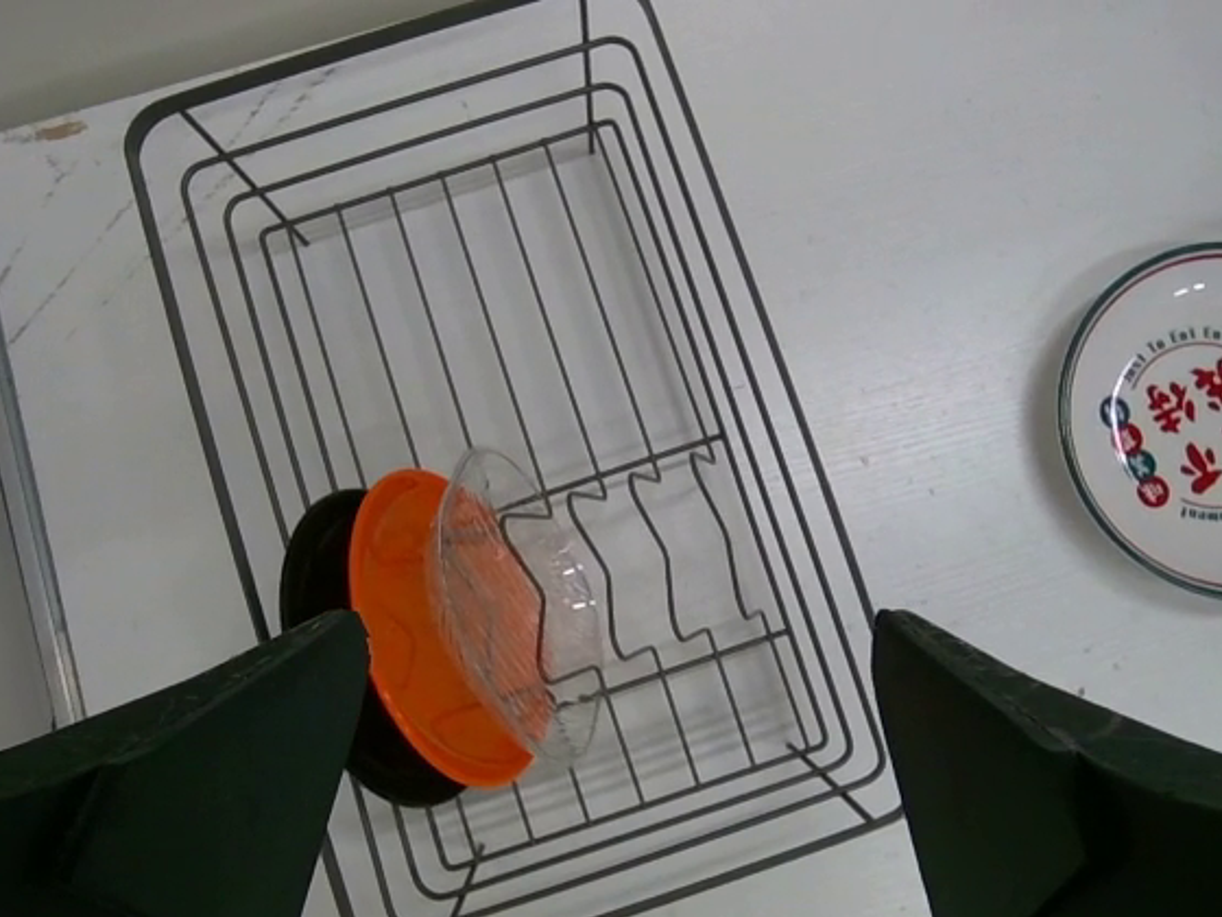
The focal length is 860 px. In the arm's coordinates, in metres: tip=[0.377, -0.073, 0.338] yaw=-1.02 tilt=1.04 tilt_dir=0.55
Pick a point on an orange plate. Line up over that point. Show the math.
Orange plate: pixel (437, 710)
Going straight down, the gripper lands at: (639, 656)
Gap right in the picture: about -0.082 m
Gap up in the picture: about -0.024 m
Picture right, in the arm's axes = (cos(yaw), sin(yaw)) = (cos(-1.02), sin(-1.02)) = (0.523, -0.852)
Picture up, in the arm's axes = (-sin(yaw), cos(yaw)) = (0.852, 0.523)
Move = gap right * picture right + gap up * picture up = -0.082 * (0.523, -0.852) + (-0.024) * (0.852, 0.523) = (-0.063, 0.057) m
Target = tip + move = (0.377, -0.073) + (-0.063, 0.057) = (0.314, -0.016) m
Distance to move = sqrt((-0.063)^2 + 0.057^2) = 0.085 m
Lined up already (within 0.02 m)? 0.085 >= 0.02, so no
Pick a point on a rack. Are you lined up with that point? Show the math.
Rack: pixel (444, 234)
Going straight down, the gripper lands at: (639, 656)
Gap right in the picture: about -0.111 m
Gap up in the picture: about 0.240 m
Picture right, in the arm's axes = (cos(yaw), sin(yaw)) = (cos(-1.02), sin(-1.02)) = (0.523, -0.852)
Picture up, in the arm's axes = (-sin(yaw), cos(yaw)) = (0.852, 0.523)
Move = gap right * picture right + gap up * picture up = -0.111 * (0.523, -0.852) + 0.240 * (0.852, 0.523) = (0.146, 0.220) m
Target = tip + move = (0.377, -0.073) + (0.146, 0.220) = (0.523, 0.147) m
Distance to move = sqrt(0.146^2 + 0.220^2) = 0.264 m
Lined up (within 0.02 m)? 0.264 >= 0.02, so no
